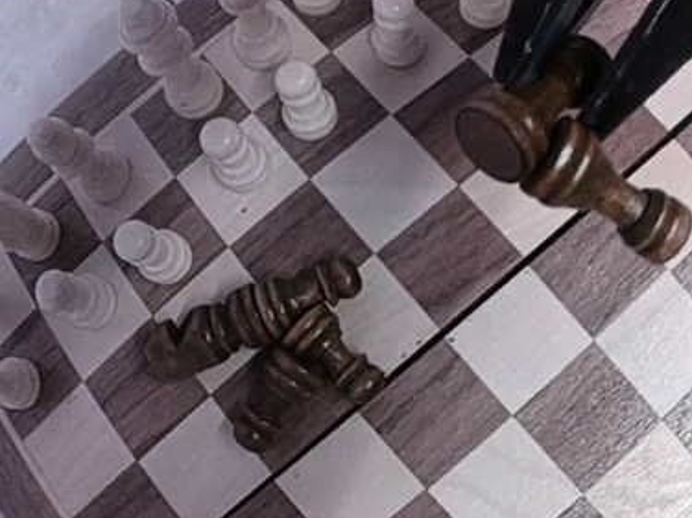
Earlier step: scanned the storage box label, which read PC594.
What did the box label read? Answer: PC594
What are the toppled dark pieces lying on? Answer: The toppled dark pieces are lying on the checkered board.
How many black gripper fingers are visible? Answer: Two
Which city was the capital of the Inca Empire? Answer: Cusco
From where the camera is, is pixel x=401, y=109 the more distant one compared to pixel x=131, y=10? (Y/N) Answer: Y.
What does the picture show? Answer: A black gripper is above a chess set with white pieces standing on one side and dark wooden pieces lying toppled.
Who's farther from the camera here, the board at x=349, y=494 or pixel x=85, y=85? Answer: Pixel x=85, y=85.
